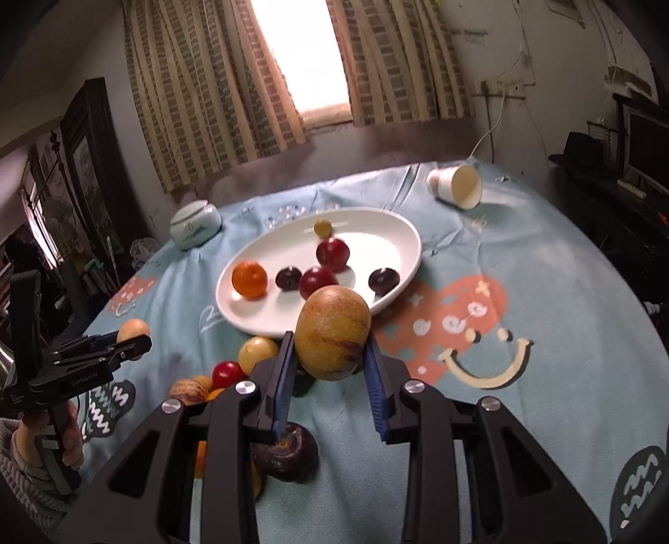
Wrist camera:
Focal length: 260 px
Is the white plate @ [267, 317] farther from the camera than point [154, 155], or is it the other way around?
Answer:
Point [154, 155].
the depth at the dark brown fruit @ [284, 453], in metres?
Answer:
0.133 m.
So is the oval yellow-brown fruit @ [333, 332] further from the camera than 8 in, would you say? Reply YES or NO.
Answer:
NO.
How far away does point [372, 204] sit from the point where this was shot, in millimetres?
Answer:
461 mm.
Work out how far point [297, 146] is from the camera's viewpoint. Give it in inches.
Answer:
40.6 in.
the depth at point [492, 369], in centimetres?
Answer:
15.6 cm.
